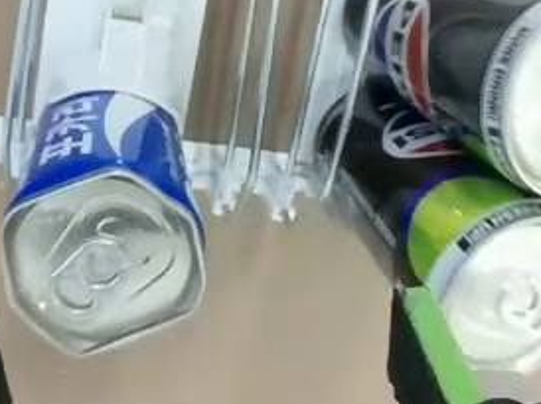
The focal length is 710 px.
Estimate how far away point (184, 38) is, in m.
0.30
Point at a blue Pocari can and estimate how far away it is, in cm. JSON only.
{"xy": [103, 219], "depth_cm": 17.0}
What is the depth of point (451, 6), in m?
0.20
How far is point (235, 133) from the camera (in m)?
0.31
